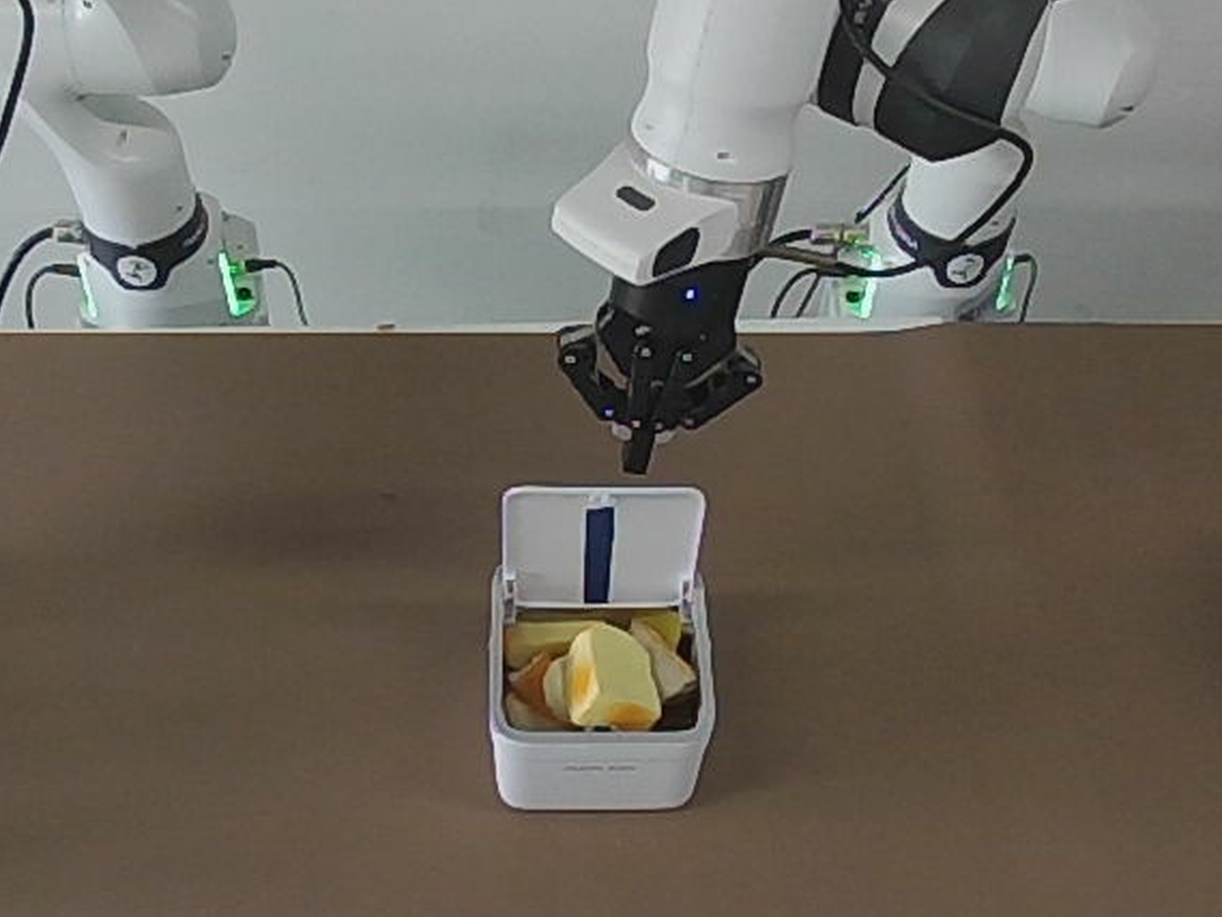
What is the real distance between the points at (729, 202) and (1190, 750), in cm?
59.6
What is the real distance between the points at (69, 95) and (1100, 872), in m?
1.041
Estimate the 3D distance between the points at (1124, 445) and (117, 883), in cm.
90.9
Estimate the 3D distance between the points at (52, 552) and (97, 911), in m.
0.323
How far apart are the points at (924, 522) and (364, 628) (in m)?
0.480
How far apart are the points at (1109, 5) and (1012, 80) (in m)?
0.526
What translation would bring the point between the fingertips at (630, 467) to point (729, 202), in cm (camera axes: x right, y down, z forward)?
4.1, -11.9, -18.3
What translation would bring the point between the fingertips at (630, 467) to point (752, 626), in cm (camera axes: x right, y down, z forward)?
10.8, 11.0, 19.8
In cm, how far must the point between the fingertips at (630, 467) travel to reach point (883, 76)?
28.8
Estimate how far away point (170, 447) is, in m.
1.159
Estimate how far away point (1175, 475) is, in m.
1.150
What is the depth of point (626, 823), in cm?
94.7
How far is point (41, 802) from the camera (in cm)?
95.2
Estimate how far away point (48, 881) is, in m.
0.919
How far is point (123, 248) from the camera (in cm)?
127.0
